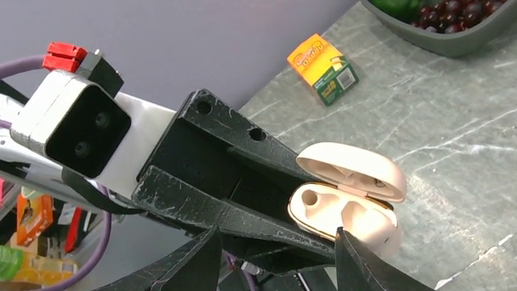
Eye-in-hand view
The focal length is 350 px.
fingers to the lid near <342, 164> forward along the approach axis (mm): 23
sideways move to the lid near <342, 164> (mm; count right as positive): 28
end effector approach distance the small cream charging case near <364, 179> (mm): 23
